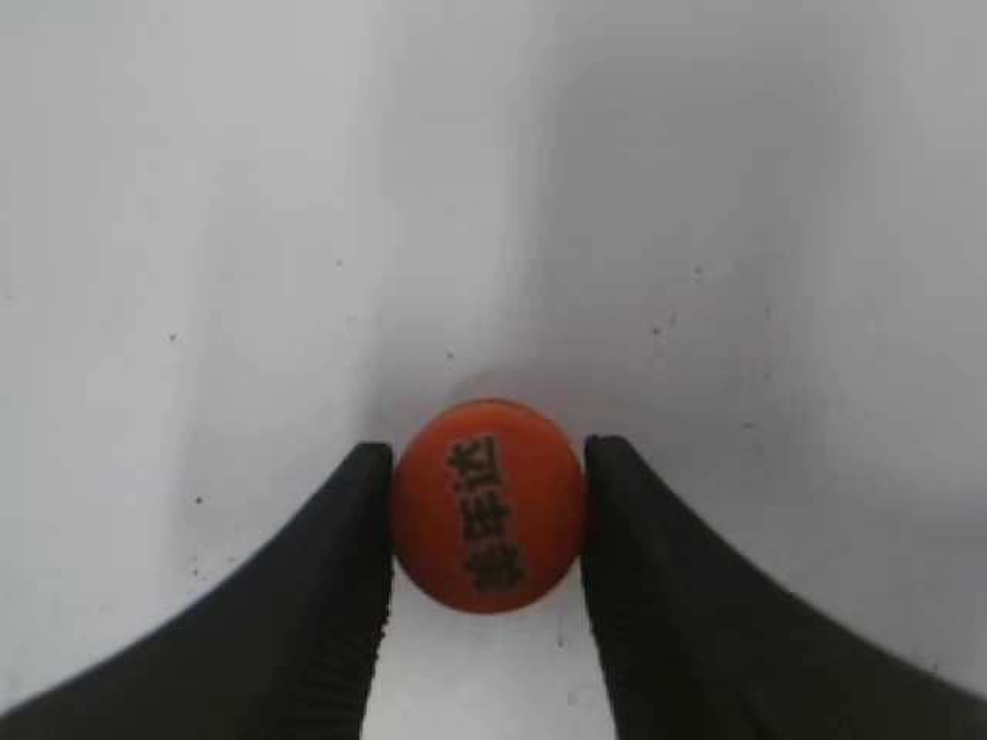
how far is the hand from the cap at the finger tips
Roughly is fine.
Answer: The cap is 2 cm away.
